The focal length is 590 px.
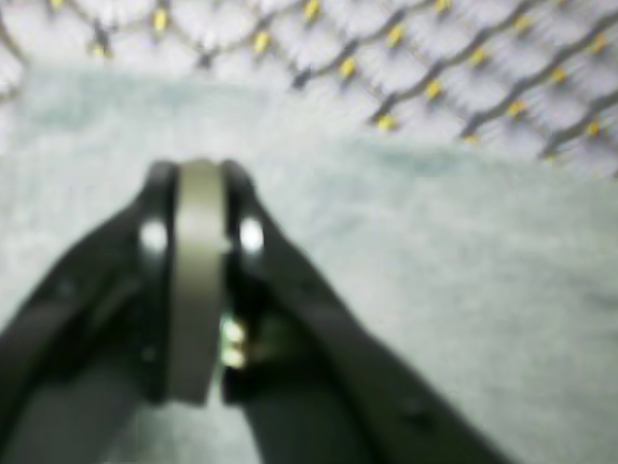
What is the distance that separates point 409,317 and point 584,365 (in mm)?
84

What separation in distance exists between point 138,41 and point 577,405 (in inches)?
9.15

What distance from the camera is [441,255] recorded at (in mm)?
257

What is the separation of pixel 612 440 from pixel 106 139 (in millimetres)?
240

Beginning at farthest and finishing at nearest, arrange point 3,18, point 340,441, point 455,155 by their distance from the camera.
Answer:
point 455,155
point 3,18
point 340,441

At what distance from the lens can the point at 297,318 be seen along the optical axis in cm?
8.2

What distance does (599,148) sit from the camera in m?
0.31

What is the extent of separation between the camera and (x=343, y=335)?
0.08 metres

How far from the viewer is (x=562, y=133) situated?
0.985 ft

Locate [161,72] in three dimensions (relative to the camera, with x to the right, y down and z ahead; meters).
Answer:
(-0.057, -0.062, 0.221)

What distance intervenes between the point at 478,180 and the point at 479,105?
0.117ft

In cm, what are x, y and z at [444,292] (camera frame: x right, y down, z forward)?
(5.3, 2.5, 25.4)

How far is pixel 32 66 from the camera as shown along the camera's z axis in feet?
0.66

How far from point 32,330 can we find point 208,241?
3.3cm

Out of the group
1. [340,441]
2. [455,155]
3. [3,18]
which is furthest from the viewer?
[455,155]

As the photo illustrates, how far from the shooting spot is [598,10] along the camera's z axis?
0.33 metres

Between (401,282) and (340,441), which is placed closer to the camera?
(340,441)

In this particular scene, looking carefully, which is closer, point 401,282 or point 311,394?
point 311,394

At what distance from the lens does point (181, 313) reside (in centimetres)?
9.7

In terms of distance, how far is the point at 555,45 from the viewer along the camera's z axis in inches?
12.19

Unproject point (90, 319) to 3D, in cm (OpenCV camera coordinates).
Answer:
(-3.1, 1.2, 7.8)

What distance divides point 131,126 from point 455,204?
5.50 inches
